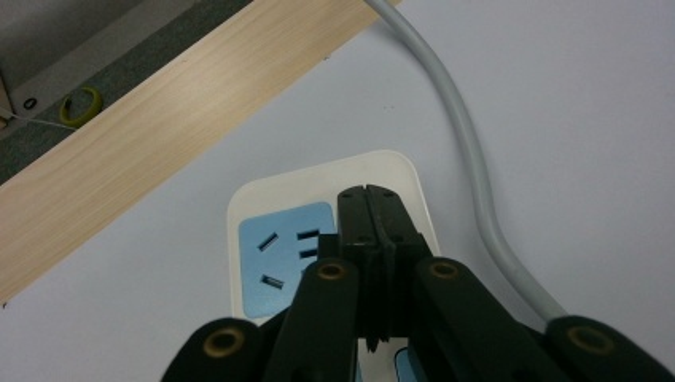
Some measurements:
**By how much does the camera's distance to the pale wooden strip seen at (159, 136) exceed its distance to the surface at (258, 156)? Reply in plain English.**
Roughly 4.7 cm farther from the camera.

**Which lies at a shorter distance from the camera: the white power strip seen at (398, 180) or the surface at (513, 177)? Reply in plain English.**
That would be the white power strip seen at (398, 180).

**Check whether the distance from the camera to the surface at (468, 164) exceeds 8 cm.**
yes

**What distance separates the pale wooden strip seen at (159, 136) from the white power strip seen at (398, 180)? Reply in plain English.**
About 16.7 cm, straight-line.

